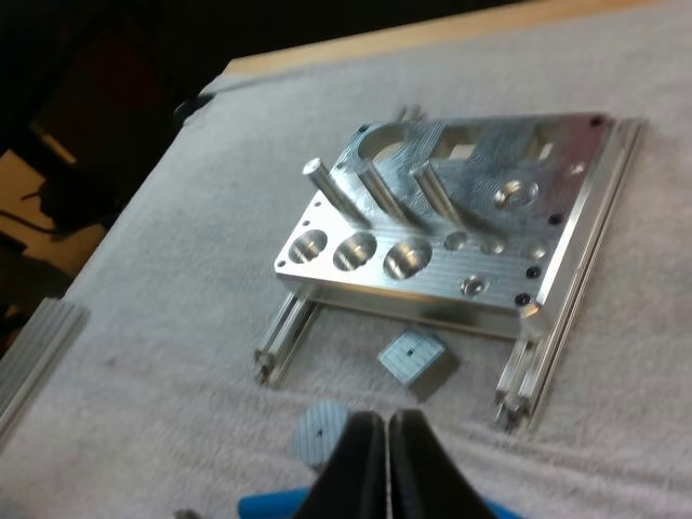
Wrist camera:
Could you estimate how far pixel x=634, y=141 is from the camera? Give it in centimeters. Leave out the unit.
53

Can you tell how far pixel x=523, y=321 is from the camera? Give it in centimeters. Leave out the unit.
43

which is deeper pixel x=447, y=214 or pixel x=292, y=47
pixel x=292, y=47

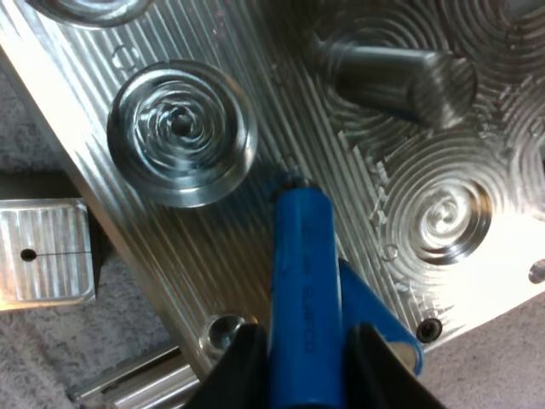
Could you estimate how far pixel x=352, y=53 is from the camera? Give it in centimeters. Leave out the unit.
14

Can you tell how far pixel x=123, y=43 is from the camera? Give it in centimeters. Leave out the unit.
13

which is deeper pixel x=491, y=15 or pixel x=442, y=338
pixel x=442, y=338

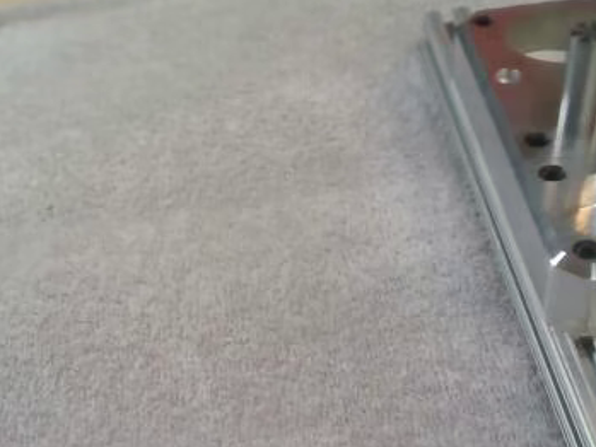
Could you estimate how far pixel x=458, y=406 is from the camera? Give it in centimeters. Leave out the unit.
41

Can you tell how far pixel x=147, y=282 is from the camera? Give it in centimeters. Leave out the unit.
48

